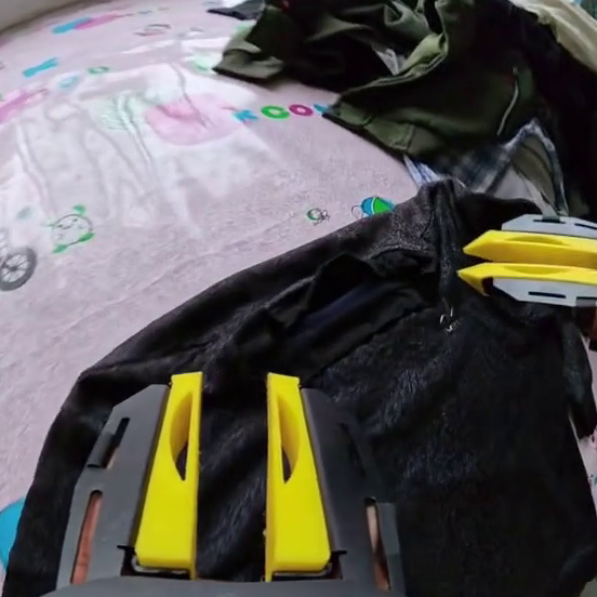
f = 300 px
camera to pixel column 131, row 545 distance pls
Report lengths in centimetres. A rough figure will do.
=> 4 centimeters
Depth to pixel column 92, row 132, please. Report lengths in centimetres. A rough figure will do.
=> 35 centimeters
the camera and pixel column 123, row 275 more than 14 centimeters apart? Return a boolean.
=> true
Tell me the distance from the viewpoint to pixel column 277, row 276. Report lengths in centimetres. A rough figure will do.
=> 29 centimeters
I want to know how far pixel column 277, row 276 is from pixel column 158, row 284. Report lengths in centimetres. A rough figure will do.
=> 11 centimeters
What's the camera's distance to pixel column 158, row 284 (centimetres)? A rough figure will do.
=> 27 centimeters
